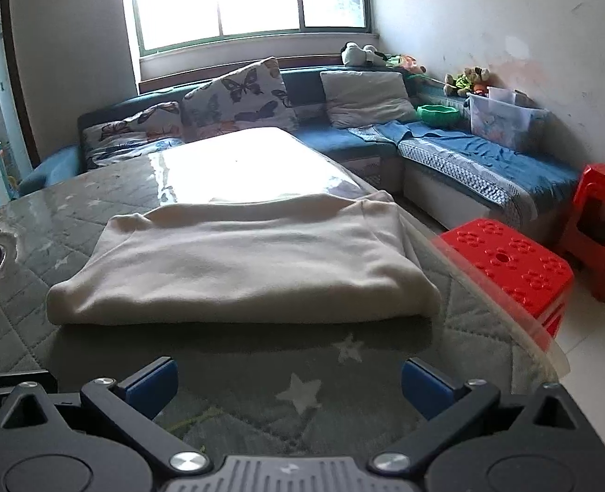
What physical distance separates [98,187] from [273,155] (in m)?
0.308

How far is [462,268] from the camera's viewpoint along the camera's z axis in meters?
0.265

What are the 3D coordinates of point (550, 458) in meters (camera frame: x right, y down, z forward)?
(0.049, 0.040, 0.045)

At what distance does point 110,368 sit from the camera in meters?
0.196

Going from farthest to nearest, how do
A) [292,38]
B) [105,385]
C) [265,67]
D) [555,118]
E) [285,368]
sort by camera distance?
[292,38], [265,67], [555,118], [285,368], [105,385]

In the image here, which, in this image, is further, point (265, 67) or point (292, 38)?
point (292, 38)

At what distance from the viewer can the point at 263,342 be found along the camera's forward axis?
0.696 ft

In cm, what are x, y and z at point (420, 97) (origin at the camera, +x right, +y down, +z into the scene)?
(85.0, -108.5, 224.2)

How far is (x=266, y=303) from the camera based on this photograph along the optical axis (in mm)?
216

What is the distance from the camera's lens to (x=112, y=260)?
0.259 m

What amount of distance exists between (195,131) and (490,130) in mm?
1697

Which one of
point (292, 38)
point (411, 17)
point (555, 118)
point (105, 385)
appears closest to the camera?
point (105, 385)

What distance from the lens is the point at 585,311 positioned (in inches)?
41.18

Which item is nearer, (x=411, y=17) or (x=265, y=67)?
(x=265, y=67)

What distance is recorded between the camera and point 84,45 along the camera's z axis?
1.591 m

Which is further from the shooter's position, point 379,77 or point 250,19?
point 250,19

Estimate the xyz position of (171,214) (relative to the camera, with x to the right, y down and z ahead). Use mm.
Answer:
(-125, -32, 315)

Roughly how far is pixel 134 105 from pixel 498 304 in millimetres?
2189

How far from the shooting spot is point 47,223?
42.3cm

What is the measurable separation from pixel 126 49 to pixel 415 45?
2.117 m

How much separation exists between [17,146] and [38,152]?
2.267 m

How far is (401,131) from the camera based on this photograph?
177.5 cm

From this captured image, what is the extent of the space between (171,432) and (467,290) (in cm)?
22.3
